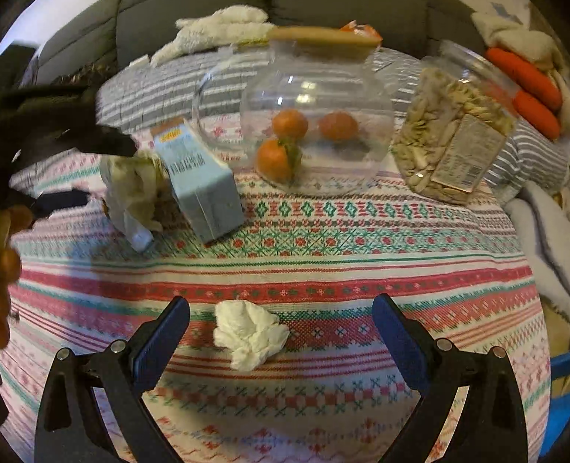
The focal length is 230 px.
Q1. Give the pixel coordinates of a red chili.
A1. I can't tell, because I don't see any red chili.

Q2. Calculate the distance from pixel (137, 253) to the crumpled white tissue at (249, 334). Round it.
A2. ~12 centimetres

